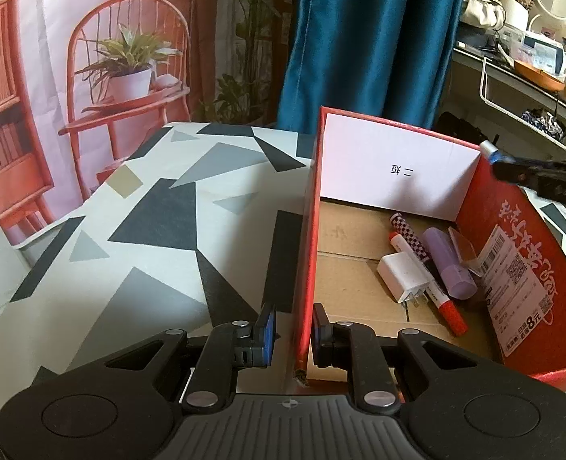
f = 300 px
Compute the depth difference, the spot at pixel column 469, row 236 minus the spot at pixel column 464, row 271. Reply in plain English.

It's 5.3 cm deeper.

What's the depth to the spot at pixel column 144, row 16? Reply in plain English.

64.4 cm or so.

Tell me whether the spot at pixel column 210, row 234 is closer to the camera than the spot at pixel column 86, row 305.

no

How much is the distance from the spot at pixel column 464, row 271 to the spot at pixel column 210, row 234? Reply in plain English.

Around 27.4 cm.

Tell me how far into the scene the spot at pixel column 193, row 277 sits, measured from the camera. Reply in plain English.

Approximately 26.7 cm.

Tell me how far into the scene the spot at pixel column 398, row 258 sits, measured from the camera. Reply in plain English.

It's about 28.9 cm away.

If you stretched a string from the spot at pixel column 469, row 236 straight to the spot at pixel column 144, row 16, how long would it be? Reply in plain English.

I get 95.8 cm.

